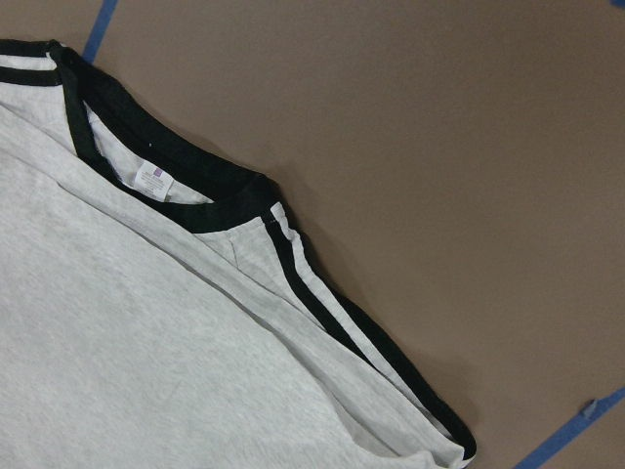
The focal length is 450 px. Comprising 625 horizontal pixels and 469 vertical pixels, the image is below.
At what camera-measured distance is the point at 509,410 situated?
27.9 cm

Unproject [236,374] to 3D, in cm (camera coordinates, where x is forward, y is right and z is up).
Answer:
(33.0, -5.6, -10.4)

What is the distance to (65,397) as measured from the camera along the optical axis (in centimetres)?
38.5

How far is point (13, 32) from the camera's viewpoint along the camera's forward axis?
32.3 cm

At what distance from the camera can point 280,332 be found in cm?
31.1

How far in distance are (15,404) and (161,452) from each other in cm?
15.3

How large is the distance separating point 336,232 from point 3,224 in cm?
27.5

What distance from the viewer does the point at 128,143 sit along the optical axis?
31.6cm

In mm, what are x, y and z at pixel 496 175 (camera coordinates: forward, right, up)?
(253, 102, 32)

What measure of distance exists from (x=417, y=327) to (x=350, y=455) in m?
0.11

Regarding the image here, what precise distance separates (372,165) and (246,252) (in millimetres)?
103

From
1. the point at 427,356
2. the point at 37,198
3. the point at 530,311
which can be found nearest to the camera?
the point at 530,311

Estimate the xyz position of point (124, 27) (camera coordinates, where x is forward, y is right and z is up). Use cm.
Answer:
(29.7, -12.5, 13.5)

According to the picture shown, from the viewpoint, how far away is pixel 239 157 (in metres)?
0.29

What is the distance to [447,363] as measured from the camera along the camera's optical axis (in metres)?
0.28

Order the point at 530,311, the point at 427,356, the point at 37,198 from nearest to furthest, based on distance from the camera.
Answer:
the point at 530,311, the point at 427,356, the point at 37,198

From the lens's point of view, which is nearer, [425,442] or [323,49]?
[323,49]

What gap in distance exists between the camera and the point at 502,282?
26.4 centimetres

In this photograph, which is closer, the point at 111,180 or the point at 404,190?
the point at 404,190

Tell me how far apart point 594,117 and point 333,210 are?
0.15m

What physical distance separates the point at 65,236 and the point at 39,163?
0.06 metres

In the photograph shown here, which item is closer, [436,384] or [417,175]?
[417,175]

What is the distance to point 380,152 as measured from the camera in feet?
0.88
